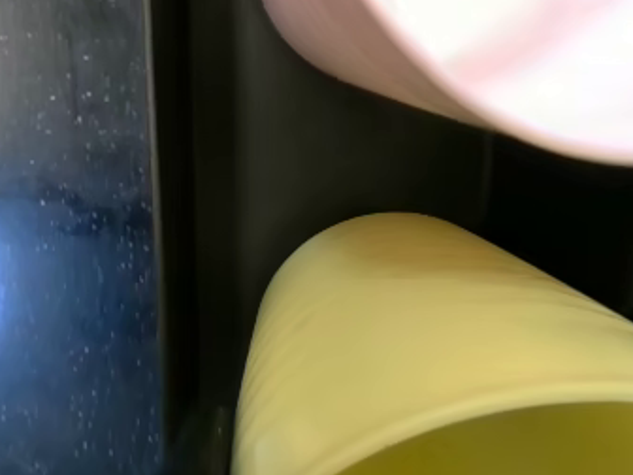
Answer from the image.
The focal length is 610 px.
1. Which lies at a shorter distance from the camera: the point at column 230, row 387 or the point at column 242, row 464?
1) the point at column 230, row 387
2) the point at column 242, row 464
2)
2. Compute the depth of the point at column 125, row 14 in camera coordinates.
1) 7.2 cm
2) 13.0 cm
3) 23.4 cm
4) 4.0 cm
2)
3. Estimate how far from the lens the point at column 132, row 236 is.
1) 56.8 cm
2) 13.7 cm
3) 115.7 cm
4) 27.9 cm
2)
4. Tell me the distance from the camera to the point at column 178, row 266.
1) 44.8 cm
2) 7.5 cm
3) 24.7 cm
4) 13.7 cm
4)
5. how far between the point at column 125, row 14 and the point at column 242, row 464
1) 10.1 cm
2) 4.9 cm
1)
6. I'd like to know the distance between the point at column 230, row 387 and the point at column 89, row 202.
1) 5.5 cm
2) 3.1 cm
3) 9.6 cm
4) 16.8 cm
1)
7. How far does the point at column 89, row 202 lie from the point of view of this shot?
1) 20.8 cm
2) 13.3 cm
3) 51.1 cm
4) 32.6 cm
2)
